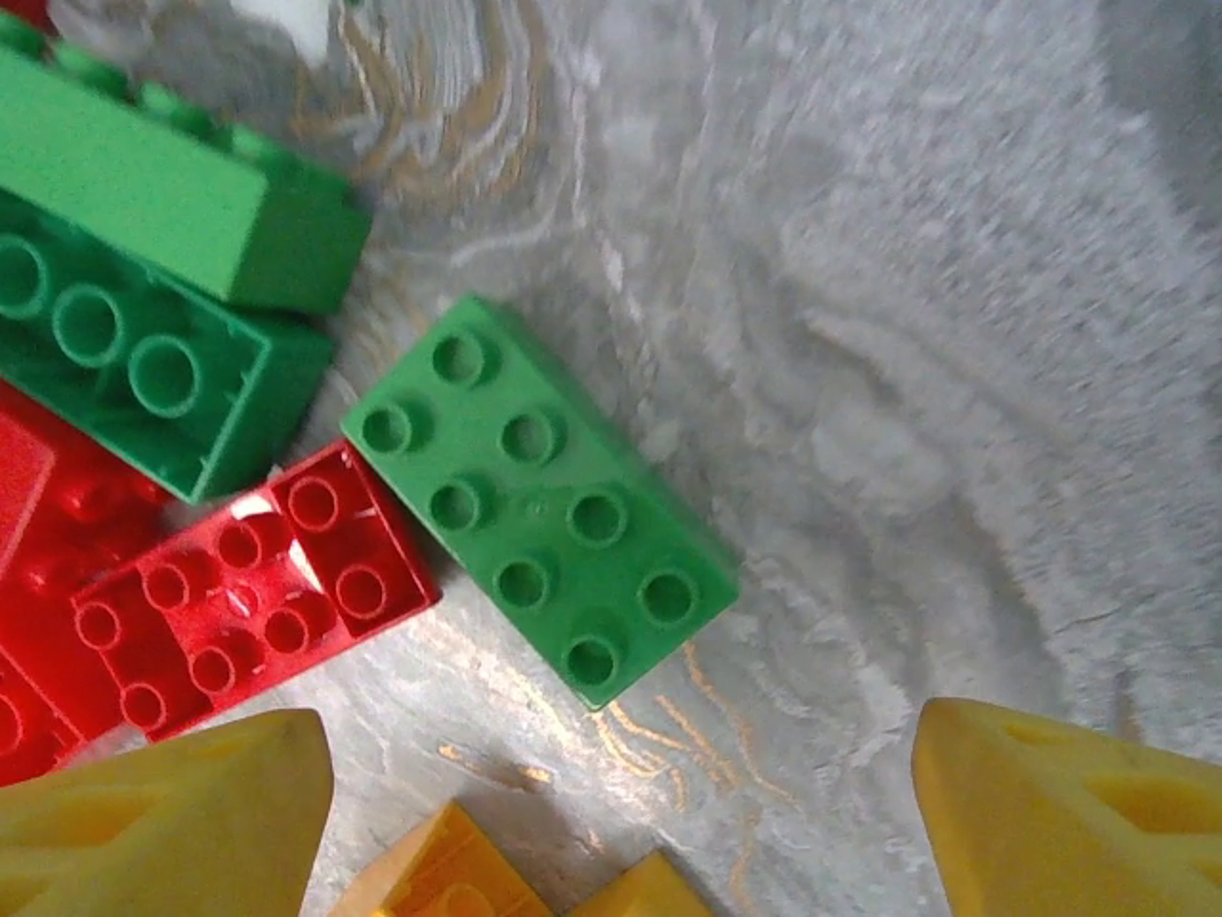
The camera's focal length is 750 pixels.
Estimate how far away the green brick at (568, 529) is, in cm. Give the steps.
Real size ≈ 6.3 cm
Opposite edges: (410, 351), (674, 648)
Size in pixels = sqrt((674 - 410)^2 + (648 - 351)^2) = 397 px
Distance from the camera = focal length * real size / size in pixels = 750 * 6.3 / 397 = 11.9 cm
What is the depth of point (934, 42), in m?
0.12
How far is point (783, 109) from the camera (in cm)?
12.3
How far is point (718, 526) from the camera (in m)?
0.13
